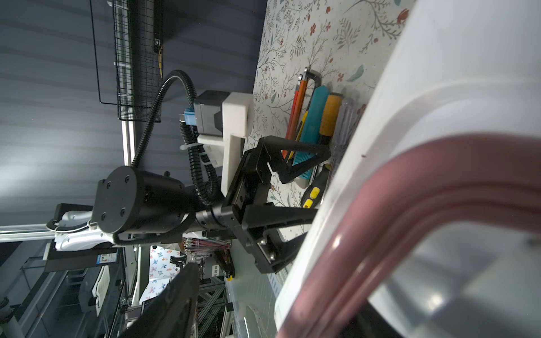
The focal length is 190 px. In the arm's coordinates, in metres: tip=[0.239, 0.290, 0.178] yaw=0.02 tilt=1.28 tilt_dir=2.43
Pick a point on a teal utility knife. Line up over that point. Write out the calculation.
Teal utility knife: pixel (312, 122)
Going straight down, the gripper lands at: (445, 247)
Offset right in the picture ≈ -0.131 m
Offset up in the picture ≈ 0.159 m
Picture right, in the arm's axes = (cos(yaw), sin(yaw)) = (cos(0.02), sin(0.02)) = (1.000, 0.020)
Picture up, in the arm's axes = (-sin(yaw), cos(yaw)) = (-0.020, 1.000)
Move = offset right · picture right + offset up · picture up = -0.131 · (1.000, 0.020) + 0.159 · (-0.020, 1.000) = (-0.134, 0.156) m
Goal = tip + move = (0.239, 0.290) + (-0.134, 0.156) = (0.105, 0.446) m
Length of the move = √((-0.134)² + 0.156²) = 0.206 m
Lined up already (within 0.02 m)? 0.206 ≥ 0.02, so no
